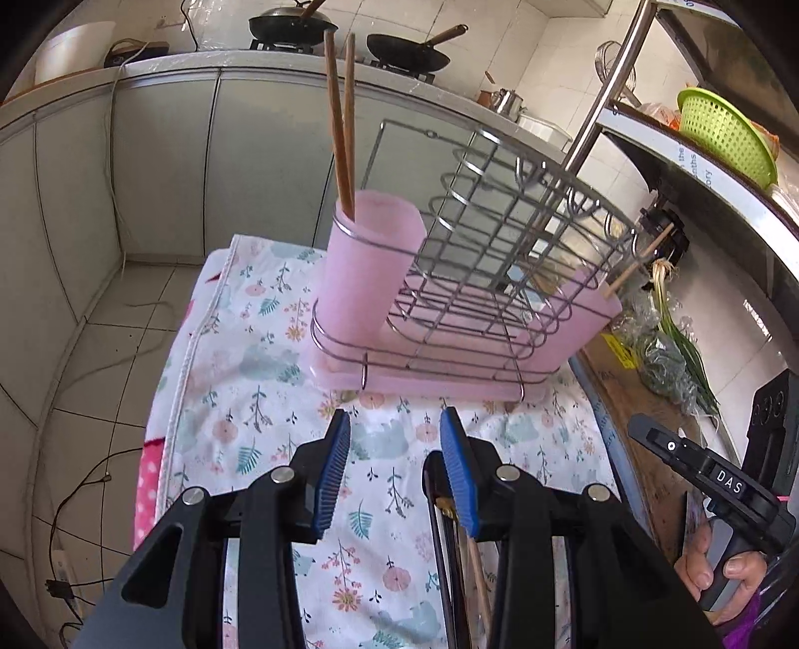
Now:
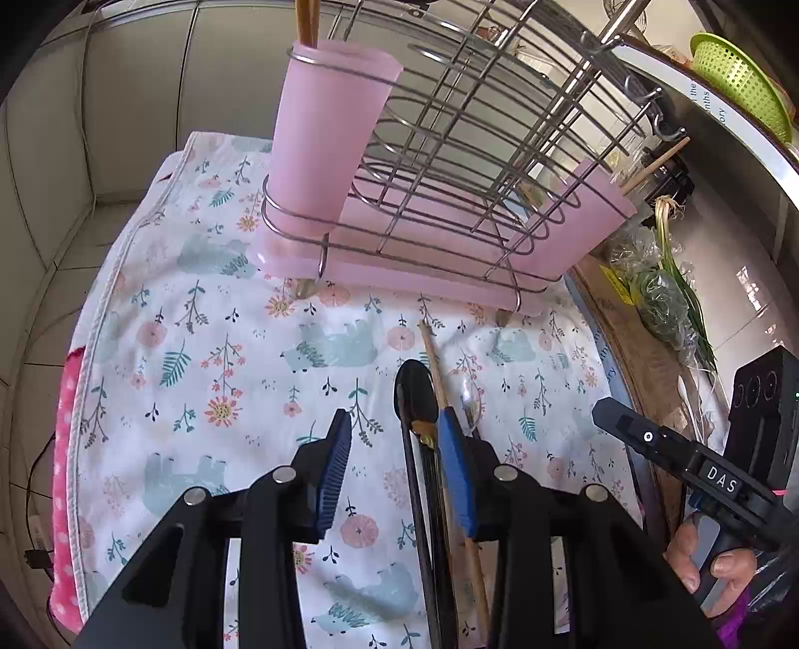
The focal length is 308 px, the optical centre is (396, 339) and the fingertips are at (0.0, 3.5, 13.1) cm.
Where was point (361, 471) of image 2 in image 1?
[397, 535]
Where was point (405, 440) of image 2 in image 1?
[430, 512]
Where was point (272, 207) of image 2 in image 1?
[321, 334]
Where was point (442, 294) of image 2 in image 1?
[459, 395]
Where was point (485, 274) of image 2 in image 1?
[493, 375]
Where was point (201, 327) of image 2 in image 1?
[267, 427]
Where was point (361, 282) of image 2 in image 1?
[395, 391]
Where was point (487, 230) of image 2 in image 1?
[497, 332]
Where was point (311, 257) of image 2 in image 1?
[355, 373]
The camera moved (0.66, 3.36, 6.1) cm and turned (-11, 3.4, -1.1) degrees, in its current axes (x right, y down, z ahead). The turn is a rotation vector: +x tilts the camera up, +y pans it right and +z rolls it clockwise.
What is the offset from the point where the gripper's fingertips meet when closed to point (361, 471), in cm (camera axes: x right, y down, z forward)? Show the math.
Match in image 1: (397, 535)
Lens distortion: too large to triangulate
Estimated depth ≈ 17.1 cm
Right of the camera ≈ -2.1 cm
Down from the camera ≈ 7.8 cm
From the fingertips = (right, down, depth) − fingertips = (-2.1, 7.8, 17.1) − (0.0, 3.5, 13.1) = (-2.1, 4.3, 4.0) cm
Between the fingers? no
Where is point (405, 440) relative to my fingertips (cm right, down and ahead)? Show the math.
Match in image 1: (430, 512)
Lens distortion: too large to triangulate
Estimated depth ≈ 18.5 cm
Right of the camera ≈ 0.5 cm
Down from the camera ≈ 6.3 cm
From the fingertips = (right, down, depth) − fingertips = (0.5, 6.3, 18.5) − (0.0, 3.5, 13.1) = (0.5, 2.8, 5.4) cm
Between the fingers? no
